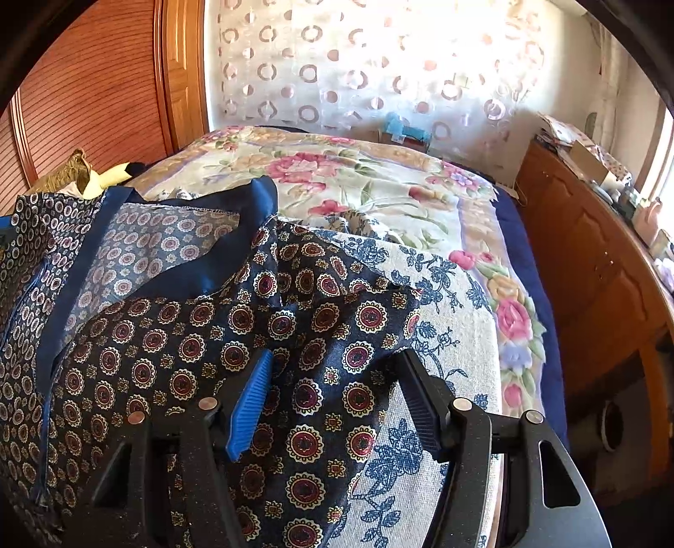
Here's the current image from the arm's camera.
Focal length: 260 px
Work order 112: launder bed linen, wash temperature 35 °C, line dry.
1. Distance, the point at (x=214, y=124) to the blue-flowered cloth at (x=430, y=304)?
Roughly 90.1 inches
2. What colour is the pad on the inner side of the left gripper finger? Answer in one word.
Blue
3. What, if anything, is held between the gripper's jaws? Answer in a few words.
Nothing, the jaws are open
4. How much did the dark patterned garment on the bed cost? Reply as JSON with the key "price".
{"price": "can't tell from the photo"}
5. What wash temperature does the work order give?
The work order gives a wash temperature of 35 °C.
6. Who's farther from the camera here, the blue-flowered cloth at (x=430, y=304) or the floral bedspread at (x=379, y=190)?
The floral bedspread
